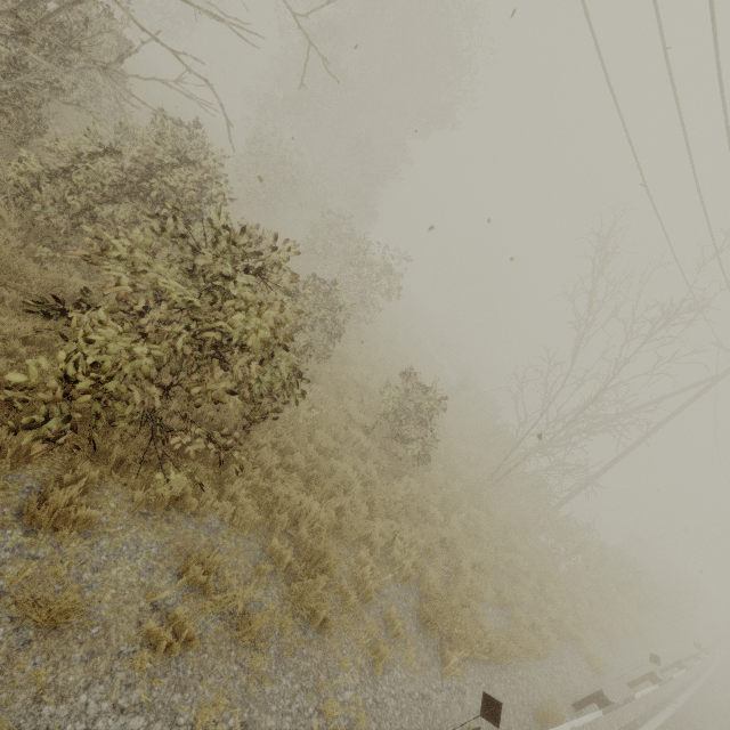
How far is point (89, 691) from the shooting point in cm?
300

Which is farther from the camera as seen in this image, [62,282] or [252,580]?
[62,282]

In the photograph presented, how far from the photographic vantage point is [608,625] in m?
12.7

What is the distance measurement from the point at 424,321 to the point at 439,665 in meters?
31.4

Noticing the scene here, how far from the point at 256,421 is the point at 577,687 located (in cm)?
1012

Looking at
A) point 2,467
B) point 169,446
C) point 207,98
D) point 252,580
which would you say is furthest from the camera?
point 207,98

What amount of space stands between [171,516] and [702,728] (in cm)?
1897

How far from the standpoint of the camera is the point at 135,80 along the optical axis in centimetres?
2156

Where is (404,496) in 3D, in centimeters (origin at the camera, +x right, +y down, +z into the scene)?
(98, 328, 909)

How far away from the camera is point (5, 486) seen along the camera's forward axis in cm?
361

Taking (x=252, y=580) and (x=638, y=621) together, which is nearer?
(x=252, y=580)

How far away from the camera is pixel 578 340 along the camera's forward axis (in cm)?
1520

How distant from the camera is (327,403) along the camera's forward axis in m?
9.67

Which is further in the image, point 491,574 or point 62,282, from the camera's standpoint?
point 491,574

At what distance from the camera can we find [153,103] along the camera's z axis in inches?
842

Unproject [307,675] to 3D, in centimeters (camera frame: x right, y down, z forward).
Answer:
(-69, 371, 436)

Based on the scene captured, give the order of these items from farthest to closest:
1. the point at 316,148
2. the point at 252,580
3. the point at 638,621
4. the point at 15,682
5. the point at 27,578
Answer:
the point at 316,148 → the point at 638,621 → the point at 252,580 → the point at 27,578 → the point at 15,682

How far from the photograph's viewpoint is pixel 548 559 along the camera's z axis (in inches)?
524

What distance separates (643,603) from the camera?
17.1 meters

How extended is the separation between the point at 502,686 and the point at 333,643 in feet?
13.7

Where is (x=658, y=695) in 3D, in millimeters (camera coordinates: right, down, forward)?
(9776, 10991, 12148)
